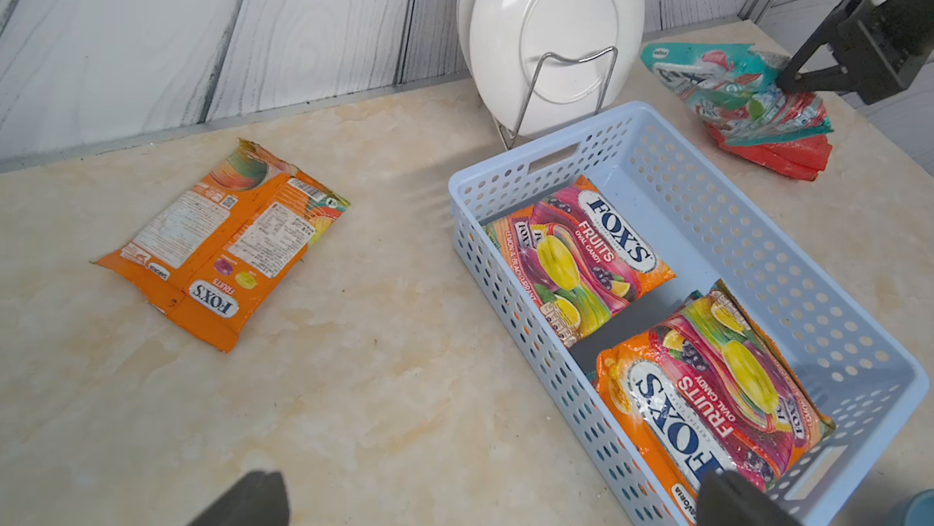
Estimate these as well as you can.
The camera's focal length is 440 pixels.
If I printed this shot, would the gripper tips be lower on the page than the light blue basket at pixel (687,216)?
Yes

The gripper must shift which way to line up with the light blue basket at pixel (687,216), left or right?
Right

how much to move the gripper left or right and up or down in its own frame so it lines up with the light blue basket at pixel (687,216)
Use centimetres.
Right 22.5 centimetres / down 11.6 centimetres

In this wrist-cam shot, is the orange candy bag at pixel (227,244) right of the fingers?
No

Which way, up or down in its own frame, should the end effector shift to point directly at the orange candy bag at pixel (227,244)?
Down

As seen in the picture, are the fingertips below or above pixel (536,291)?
Below

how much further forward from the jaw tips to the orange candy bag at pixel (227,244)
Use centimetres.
Approximately 27.4 centimetres

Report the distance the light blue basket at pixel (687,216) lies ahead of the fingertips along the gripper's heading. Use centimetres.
Approximately 36.9 centimetres

